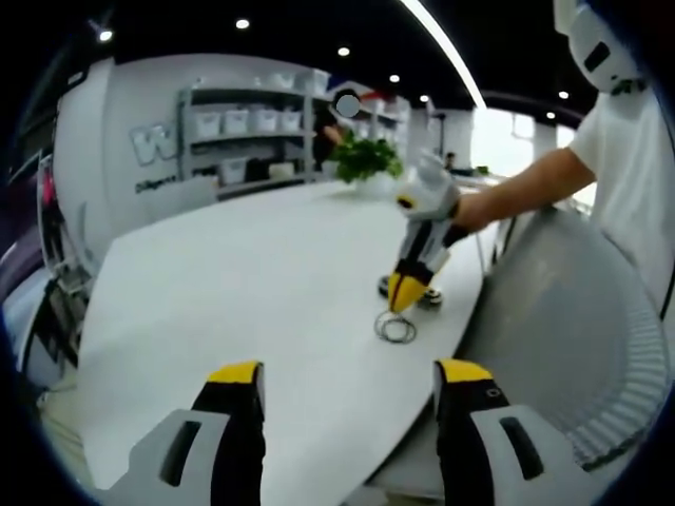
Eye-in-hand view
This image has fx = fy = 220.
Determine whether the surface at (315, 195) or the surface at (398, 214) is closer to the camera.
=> the surface at (398, 214)
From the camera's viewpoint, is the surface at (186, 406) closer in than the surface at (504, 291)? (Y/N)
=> Y
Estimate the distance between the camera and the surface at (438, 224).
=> 10.3 in
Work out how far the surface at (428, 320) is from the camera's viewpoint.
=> 11.1 in
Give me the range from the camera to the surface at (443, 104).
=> 155.5 in
